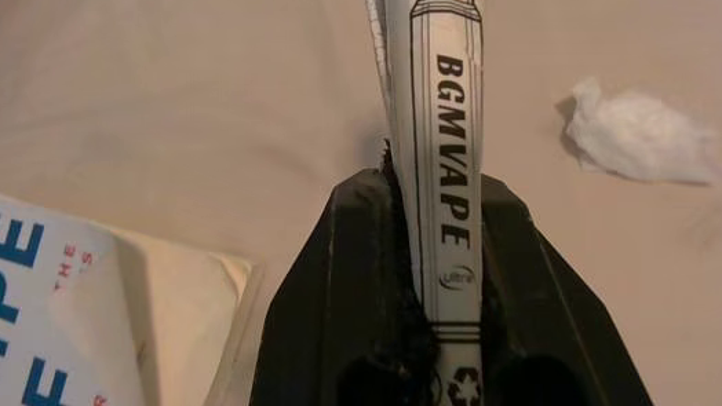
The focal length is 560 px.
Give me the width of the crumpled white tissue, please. around 4.2 centimetres
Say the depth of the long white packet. around 7.1 centimetres
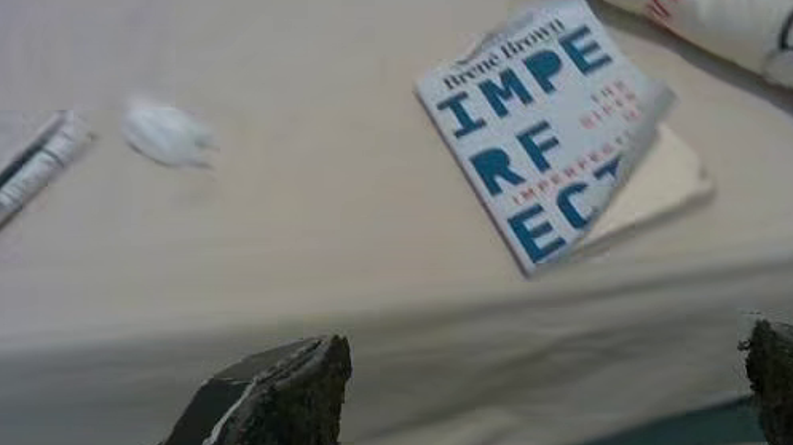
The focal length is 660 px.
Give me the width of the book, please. around 16.0 centimetres
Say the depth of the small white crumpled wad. around 54.1 centimetres
